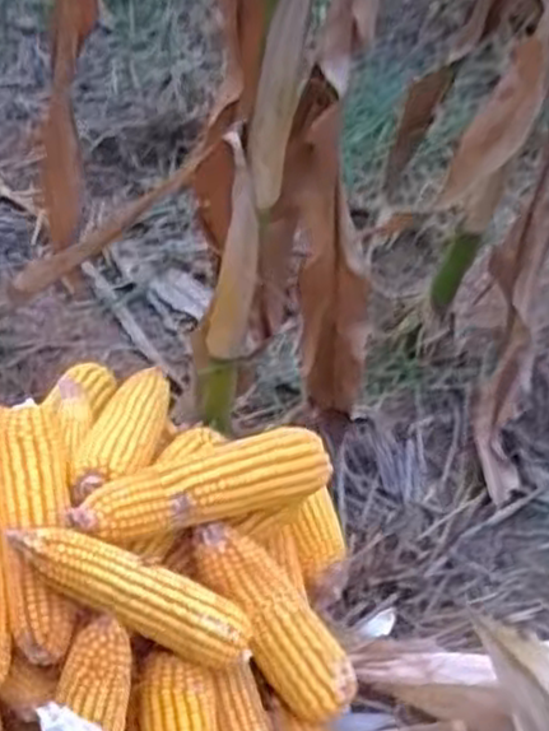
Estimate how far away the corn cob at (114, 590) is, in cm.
71.7
